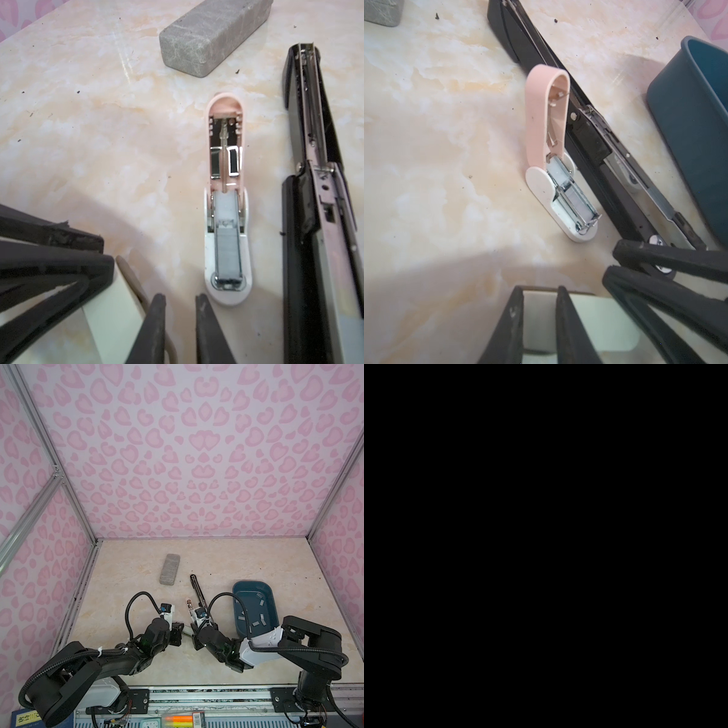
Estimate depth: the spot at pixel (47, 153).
212 mm
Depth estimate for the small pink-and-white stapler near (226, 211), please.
134 mm
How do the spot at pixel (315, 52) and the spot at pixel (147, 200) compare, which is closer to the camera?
the spot at pixel (147, 200)
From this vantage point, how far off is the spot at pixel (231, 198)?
137 mm
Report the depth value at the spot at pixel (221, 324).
120 mm
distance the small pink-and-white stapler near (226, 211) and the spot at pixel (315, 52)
169 mm
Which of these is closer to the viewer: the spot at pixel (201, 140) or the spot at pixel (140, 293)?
the spot at pixel (140, 293)
